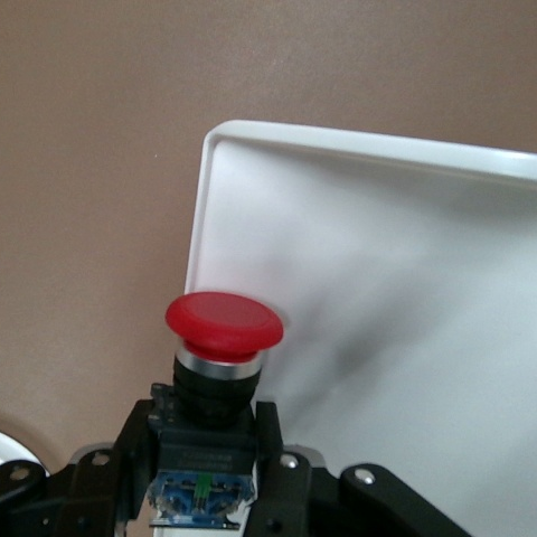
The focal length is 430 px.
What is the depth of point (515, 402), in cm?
16.5
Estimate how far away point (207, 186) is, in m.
0.201
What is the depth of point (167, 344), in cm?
33.3
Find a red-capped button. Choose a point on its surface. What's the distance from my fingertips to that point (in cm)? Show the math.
Where the fingertips would meet: at (208, 427), depth ≈ 16.4 cm
Red-capped button: at (223, 327), depth ≈ 13.9 cm
Ahead = object depth − fingertip depth = 13.9 − 16.4 = -2.5 cm
Right of the fingertips ≈ 0.7 cm
Down from the fingertips ≈ -4.2 cm
Total distance = √(ahead² + right² + down²) = √((-2.5)² + 0.7² + (-4.2)²) = 4.9 cm
